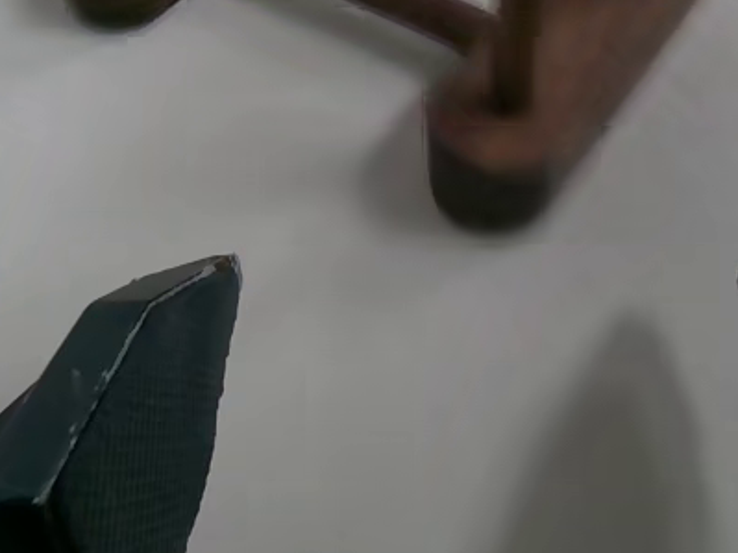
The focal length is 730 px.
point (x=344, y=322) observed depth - 4.8 inches.
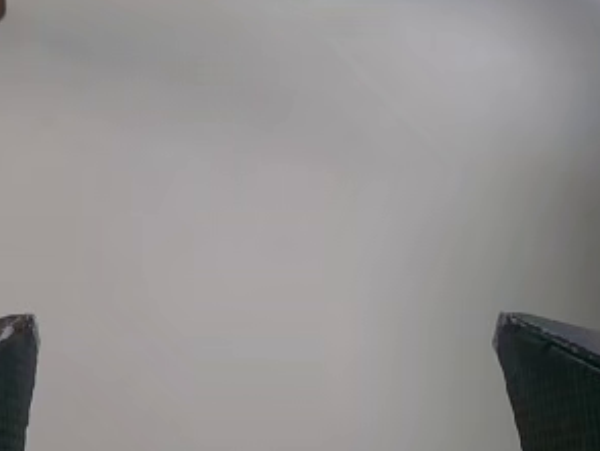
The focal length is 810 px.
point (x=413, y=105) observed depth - 11.5 inches.
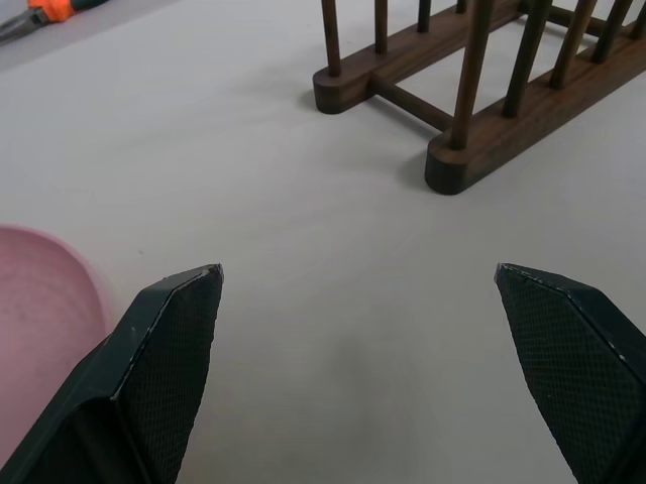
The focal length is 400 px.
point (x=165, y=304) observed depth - 2.8 inches.
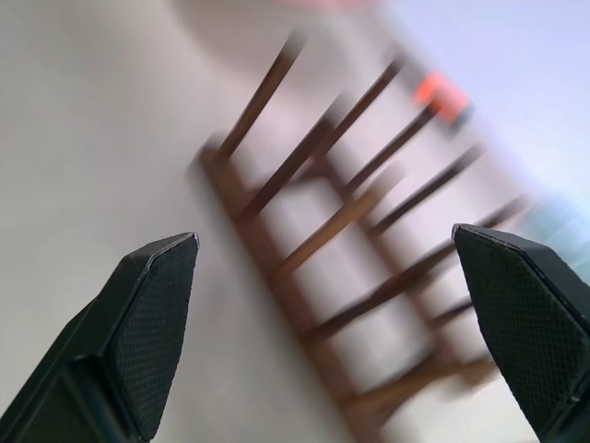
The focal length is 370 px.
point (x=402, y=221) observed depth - 12.3 inches.
